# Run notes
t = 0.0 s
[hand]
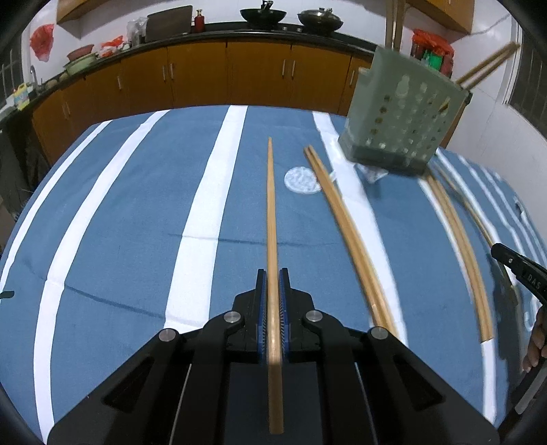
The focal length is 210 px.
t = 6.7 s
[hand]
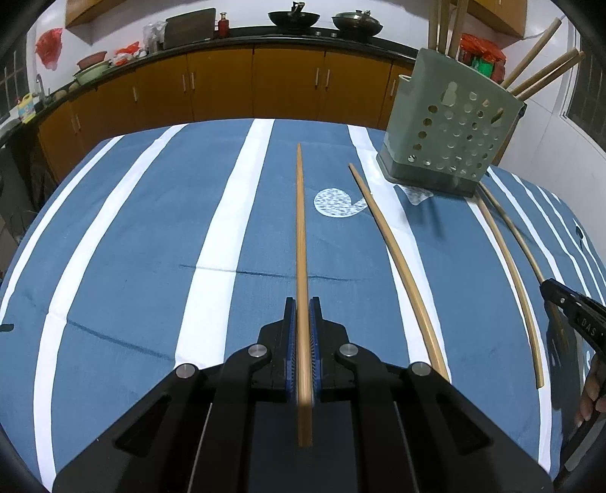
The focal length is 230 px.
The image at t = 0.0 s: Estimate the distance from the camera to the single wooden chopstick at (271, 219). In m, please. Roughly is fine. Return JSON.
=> {"answer_m": 0.16}
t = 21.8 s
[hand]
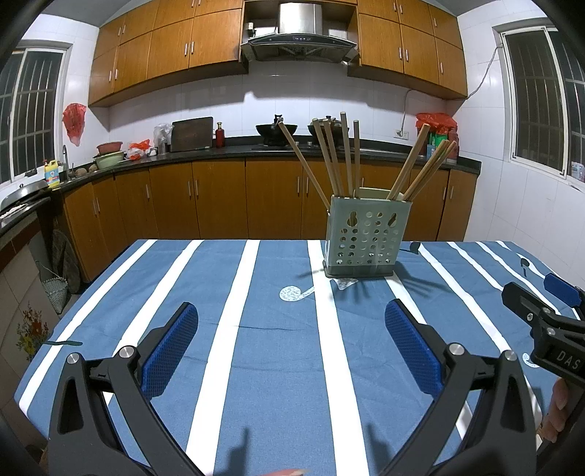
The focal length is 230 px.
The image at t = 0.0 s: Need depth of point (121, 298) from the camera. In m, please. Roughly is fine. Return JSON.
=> {"answer_m": 0.11}
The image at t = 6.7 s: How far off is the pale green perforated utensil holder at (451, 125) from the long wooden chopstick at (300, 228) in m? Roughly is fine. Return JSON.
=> {"answer_m": 0.18}
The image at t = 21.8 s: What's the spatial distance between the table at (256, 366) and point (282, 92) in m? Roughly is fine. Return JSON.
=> {"answer_m": 2.08}
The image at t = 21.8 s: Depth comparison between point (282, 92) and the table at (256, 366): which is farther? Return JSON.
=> {"answer": "point (282, 92)"}
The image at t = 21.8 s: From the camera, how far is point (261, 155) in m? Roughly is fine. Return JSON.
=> {"answer_m": 1.42}
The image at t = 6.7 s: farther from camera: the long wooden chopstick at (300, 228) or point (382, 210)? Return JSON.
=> {"answer": "point (382, 210)"}
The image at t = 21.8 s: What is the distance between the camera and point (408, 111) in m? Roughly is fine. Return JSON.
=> {"answer_m": 1.77}
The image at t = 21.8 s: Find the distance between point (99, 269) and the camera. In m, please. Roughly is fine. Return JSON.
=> {"answer_m": 1.28}
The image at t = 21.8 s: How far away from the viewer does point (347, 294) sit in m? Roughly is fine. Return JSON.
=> {"answer_m": 0.35}
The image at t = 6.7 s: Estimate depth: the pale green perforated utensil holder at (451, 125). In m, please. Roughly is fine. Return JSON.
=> {"answer_m": 0.17}
